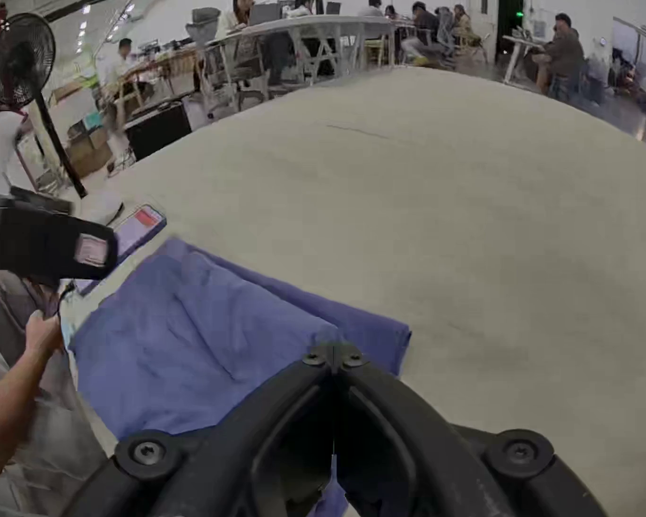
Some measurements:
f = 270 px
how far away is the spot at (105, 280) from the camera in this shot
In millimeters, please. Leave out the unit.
264
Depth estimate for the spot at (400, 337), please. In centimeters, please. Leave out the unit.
18.6
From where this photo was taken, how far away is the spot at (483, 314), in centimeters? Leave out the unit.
19.9
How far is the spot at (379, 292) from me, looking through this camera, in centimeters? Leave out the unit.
22.8
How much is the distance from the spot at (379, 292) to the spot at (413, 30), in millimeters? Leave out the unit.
4799
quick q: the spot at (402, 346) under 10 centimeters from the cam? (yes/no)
No.
